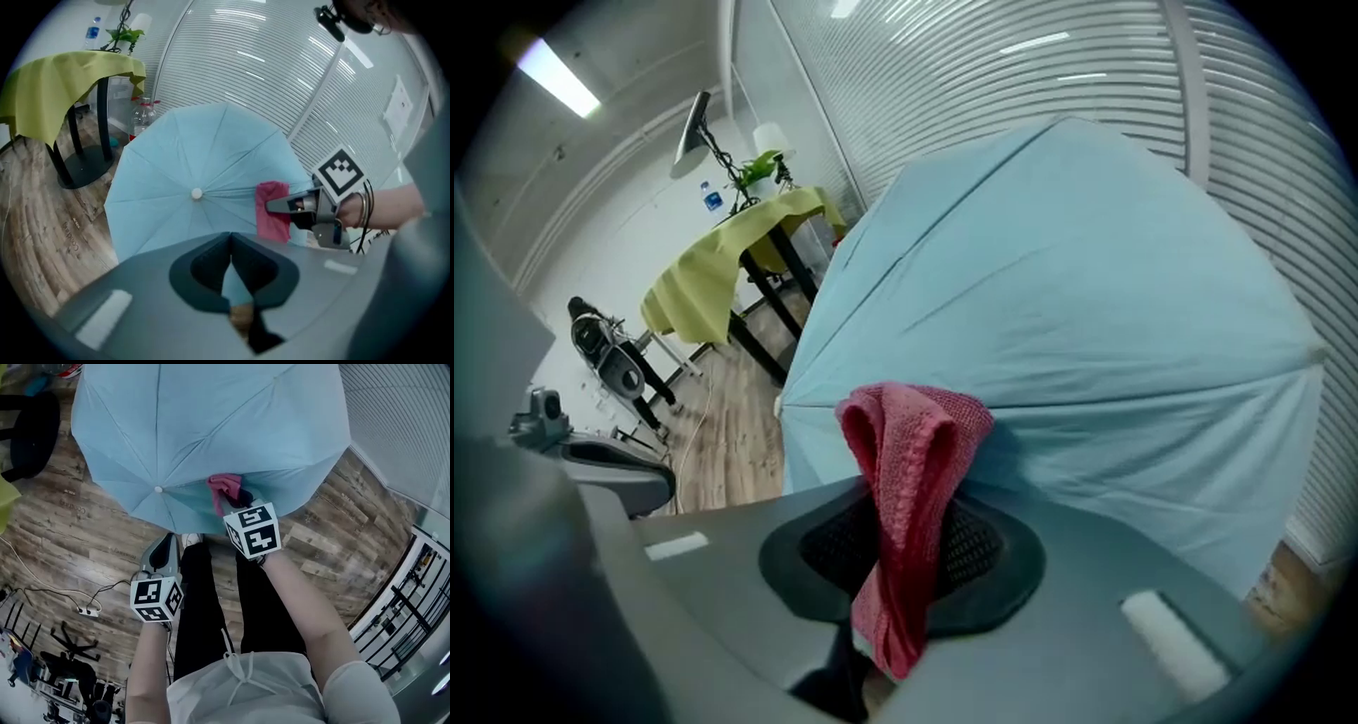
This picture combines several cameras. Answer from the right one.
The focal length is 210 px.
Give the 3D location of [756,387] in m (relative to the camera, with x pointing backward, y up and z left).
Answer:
(-1.272, -0.159, 1.012)

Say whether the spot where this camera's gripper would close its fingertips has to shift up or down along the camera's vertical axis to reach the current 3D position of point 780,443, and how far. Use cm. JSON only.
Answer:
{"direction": "down", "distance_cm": 31.4}

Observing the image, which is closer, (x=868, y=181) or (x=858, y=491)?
(x=858, y=491)

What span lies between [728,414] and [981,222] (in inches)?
67.52

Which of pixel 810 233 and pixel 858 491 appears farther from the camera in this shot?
pixel 810 233

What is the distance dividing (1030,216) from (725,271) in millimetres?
781

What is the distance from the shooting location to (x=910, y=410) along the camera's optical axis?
0.250ft

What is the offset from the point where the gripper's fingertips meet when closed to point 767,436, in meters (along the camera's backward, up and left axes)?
(-0.836, -0.310, 0.701)

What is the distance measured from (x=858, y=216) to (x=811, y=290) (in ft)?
1.60

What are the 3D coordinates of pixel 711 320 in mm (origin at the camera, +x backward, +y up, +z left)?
(-552, 147, 648)

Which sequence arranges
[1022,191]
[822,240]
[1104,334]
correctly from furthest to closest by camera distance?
[822,240]
[1022,191]
[1104,334]

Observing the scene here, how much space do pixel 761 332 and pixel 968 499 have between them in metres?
2.56

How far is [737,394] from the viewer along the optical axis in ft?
4.34

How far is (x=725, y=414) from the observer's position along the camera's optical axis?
1211 millimetres

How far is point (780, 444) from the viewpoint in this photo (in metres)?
0.88

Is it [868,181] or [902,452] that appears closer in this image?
[902,452]

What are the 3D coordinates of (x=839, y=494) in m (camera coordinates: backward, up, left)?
(-0.073, -0.051, 0.026)

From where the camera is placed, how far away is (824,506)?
0.205 ft

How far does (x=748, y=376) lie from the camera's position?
1425mm

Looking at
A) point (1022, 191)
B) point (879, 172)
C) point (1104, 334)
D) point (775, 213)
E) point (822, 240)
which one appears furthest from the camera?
point (822, 240)

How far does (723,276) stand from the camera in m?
0.52

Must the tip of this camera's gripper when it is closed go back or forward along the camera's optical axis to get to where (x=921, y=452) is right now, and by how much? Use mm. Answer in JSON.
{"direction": "back", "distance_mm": 38}

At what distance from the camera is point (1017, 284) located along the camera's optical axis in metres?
0.10

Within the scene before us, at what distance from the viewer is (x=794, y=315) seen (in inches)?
77.29

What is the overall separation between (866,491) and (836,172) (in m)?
1.39

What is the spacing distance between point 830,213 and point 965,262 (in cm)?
95.7

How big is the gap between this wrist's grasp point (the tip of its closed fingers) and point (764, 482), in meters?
1.01
